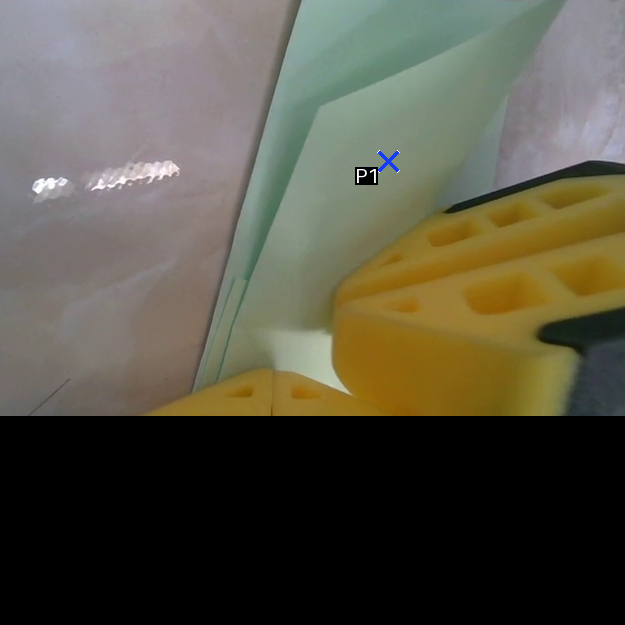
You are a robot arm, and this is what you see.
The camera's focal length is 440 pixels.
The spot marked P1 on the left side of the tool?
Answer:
No.
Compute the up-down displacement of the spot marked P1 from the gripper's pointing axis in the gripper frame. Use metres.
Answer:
up: 0.041
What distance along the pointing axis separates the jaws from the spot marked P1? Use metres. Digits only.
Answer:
0.033
